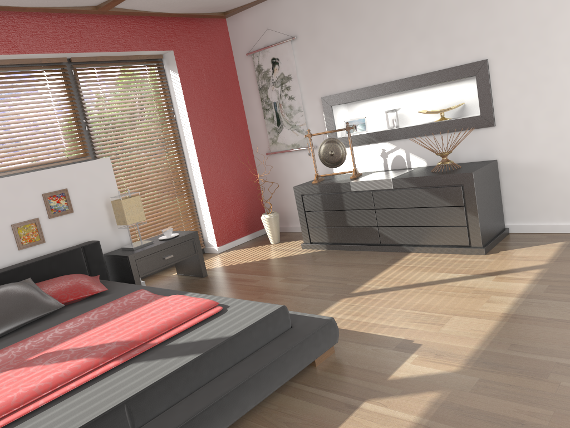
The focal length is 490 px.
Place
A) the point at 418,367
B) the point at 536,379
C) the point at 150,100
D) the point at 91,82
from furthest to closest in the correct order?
the point at 150,100 → the point at 91,82 → the point at 418,367 → the point at 536,379

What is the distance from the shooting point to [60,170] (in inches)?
155

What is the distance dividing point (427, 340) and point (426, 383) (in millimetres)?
395

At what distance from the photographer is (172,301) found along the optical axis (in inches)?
107

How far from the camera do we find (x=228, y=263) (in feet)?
15.6

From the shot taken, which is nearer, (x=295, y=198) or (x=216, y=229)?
(x=295, y=198)

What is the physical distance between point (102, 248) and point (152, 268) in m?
0.51

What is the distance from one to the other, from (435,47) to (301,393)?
3004 millimetres

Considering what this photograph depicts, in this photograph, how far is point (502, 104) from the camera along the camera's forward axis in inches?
148

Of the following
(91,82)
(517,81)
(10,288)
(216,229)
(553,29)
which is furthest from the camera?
(216,229)

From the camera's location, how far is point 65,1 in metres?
3.62

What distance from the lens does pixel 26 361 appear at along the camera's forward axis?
2276 mm

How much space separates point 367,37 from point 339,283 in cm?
223

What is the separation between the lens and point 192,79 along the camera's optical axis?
16.5 ft

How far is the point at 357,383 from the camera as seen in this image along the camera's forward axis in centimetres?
221

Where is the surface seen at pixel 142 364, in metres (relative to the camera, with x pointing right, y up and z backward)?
(-0.61, -0.64, -2.10)

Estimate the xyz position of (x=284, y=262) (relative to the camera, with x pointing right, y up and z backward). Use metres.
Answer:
(-0.01, -0.43, -4.41)

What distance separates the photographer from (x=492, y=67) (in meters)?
3.74

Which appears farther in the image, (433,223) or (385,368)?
(433,223)

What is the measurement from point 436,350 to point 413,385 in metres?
0.32

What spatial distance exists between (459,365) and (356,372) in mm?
461

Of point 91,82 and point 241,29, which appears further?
point 241,29

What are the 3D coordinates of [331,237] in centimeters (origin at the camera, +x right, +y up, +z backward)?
(42, -21, -448)
